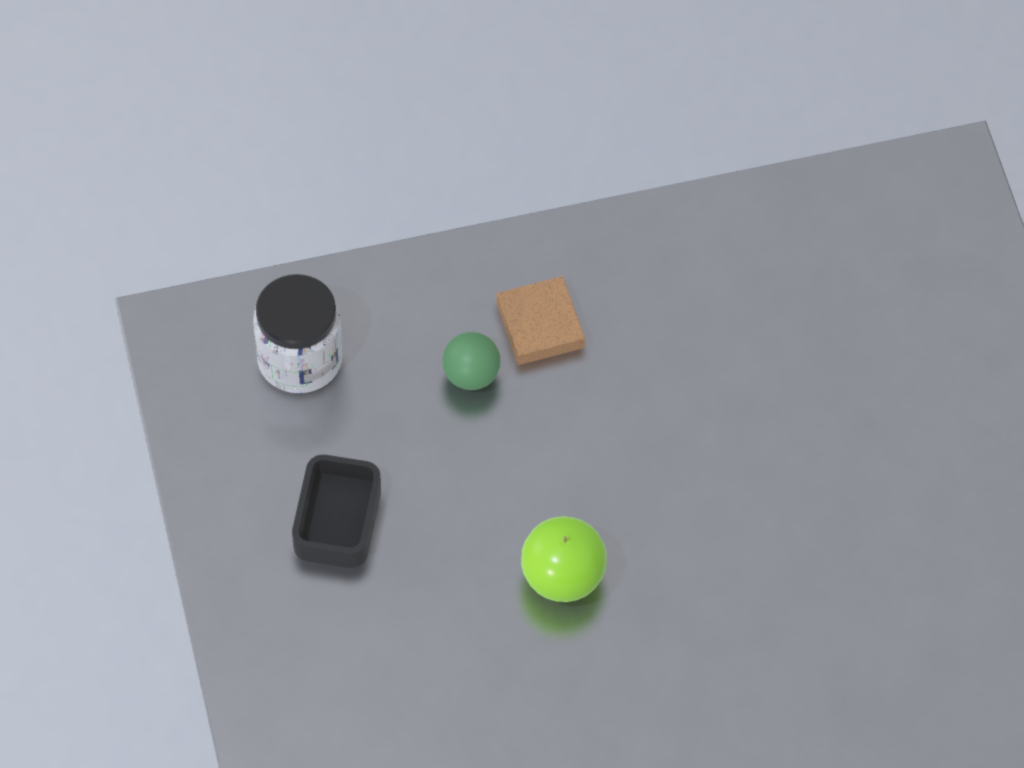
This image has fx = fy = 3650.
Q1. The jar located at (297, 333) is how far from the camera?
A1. About 3.48 meters

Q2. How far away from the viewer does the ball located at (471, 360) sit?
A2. About 3.52 meters

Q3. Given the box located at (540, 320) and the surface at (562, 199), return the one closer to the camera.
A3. The box located at (540, 320)

